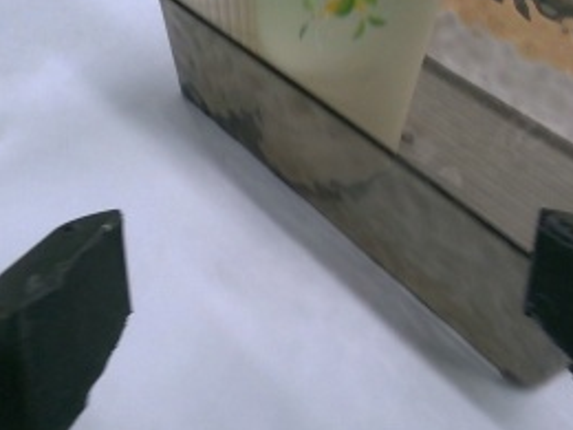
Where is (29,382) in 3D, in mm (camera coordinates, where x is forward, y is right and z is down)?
(63, -34, 22)

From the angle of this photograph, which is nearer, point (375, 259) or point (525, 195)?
point (375, 259)

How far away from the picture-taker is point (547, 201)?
0.855 ft

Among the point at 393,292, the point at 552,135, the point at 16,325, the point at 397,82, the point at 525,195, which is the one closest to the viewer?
the point at 16,325

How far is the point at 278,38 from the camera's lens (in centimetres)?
19.4

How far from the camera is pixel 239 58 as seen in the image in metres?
0.220

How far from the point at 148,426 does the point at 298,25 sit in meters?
0.171

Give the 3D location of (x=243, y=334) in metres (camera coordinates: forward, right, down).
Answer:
(0.219, -0.019, 0.054)

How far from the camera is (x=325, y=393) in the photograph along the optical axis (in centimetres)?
20.5

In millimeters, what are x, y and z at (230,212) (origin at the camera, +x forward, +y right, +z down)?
(256, -30, -1)

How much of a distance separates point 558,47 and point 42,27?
343 mm

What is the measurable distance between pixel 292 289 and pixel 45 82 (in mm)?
220

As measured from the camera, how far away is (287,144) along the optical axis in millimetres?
235

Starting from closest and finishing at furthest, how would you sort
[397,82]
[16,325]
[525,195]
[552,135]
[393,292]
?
[16,325] < [397,82] < [393,292] < [525,195] < [552,135]

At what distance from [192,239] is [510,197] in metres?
0.173

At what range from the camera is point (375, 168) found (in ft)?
0.623

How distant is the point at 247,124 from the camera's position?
0.257 m

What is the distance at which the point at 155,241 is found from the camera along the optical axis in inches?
9.68

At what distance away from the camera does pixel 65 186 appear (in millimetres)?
266

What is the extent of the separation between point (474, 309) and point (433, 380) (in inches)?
1.49

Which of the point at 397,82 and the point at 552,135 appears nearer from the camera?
the point at 397,82

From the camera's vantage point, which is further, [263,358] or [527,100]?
[527,100]

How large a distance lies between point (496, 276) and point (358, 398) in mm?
78
